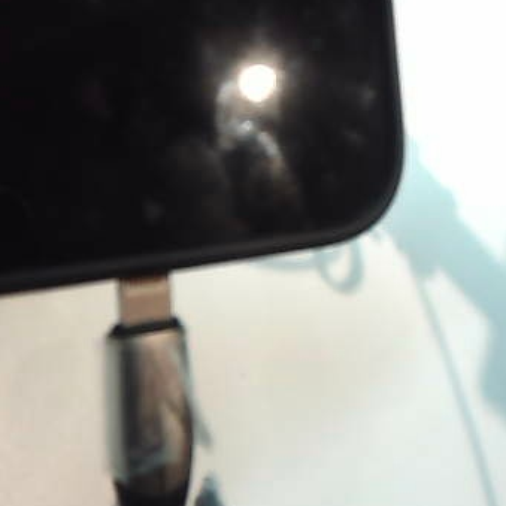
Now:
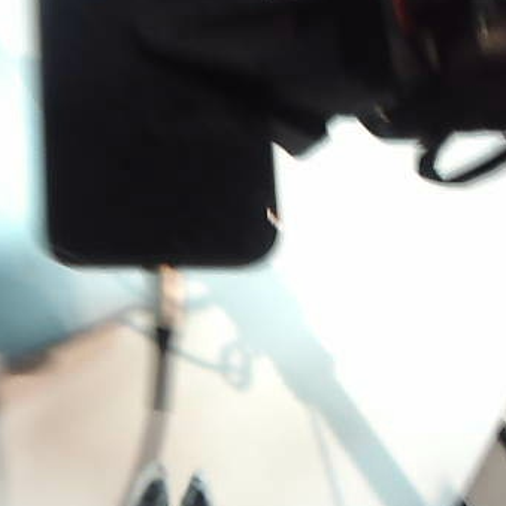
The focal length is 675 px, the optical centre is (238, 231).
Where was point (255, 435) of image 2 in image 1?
[419, 239]
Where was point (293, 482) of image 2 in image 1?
[459, 298]
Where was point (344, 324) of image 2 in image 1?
out of view
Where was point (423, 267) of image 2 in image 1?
out of view
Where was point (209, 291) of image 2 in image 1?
hidden
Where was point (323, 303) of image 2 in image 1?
[493, 99]
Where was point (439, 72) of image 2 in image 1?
out of view
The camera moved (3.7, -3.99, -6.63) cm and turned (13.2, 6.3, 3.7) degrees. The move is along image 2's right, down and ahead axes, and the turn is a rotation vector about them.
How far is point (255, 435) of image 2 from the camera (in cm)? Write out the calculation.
Same point in image 1: (419, 239)
Lens distortion: small
With the camera's turn undone = (419, 239) rotated by (-13.2, -6.3, -3.7) degrees = (350, 386)
Shift in x = 350 − 255 = 95 px
Pixels from centre = 350 − 238 = 112 px
Depth = (focal length × move right − pixels from centre × move ahead) / shift = (675 × 3.7 − 112 × (-6.63)) / 95 = (2497.5 − (-742.56)) / 95 = 3240.06 / 95 = 34.1 cm
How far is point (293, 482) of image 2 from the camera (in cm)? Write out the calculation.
Same point in image 1: (459, 298)
Lens distortion: small
With the camera's turn undone = (459, 298) rotated by (-13.2, -6.3, -3.7) degrees = (397, 444)
Shift in x = 397 − 293 = 104 px
Pixels from centre = 397 − 238 = 159 px
Depth = (focal length × move right − pixels from centre × move ahead) / shift = (675 × 3.7 − 159 × (-6.63)) / 104 = (2497.5 − (-1054.17)) / 104 = 3551.67 / 104 = 34.2 cm
